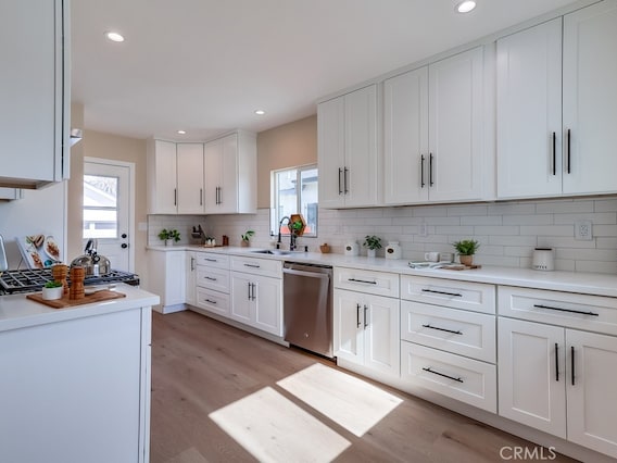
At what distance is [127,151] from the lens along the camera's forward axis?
4788 mm

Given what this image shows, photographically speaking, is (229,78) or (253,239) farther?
(253,239)

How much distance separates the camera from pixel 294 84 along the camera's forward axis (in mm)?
3009

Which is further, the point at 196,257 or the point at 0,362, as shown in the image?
the point at 196,257

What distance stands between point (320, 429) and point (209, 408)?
77 centimetres

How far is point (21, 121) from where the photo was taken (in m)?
1.18

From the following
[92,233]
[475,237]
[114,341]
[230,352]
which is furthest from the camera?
[92,233]

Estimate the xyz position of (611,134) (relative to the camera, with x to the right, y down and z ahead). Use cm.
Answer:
(166, -53, 184)

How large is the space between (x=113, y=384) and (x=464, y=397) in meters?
1.92

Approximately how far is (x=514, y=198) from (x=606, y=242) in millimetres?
590

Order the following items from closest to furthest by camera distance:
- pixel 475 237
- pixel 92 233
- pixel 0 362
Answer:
pixel 0 362 < pixel 475 237 < pixel 92 233

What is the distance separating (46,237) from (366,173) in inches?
105

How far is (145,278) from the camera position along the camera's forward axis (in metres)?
4.96

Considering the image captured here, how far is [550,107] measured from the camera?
2019mm

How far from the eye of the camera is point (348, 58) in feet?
8.35

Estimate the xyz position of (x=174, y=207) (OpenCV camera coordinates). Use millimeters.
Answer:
(-1951, -356, 4966)

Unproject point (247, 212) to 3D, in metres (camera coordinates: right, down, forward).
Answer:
(-0.81, -0.25, 4.50)

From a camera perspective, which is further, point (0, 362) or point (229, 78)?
point (229, 78)

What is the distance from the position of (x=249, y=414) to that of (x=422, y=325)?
127 cm

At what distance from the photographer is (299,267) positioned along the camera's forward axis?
3128 millimetres

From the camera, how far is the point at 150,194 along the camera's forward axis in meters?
4.90

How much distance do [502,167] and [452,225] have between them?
2.17ft

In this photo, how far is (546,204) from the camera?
2279mm
